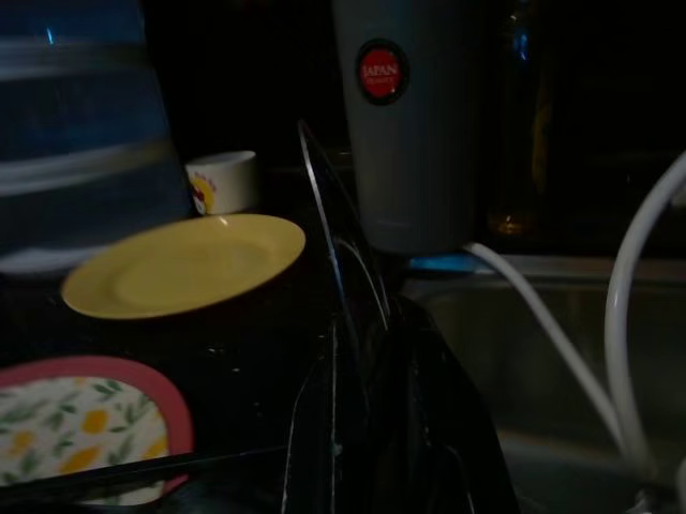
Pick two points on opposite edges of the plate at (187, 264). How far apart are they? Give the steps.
Physical size ≈ 20.8 cm
Edges: (65, 300), (303, 232)
Apparent size = √((303 - 65)² + (300 - 232)²) = 248 px
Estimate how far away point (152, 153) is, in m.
0.481
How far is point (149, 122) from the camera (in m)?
0.507
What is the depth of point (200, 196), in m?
0.503
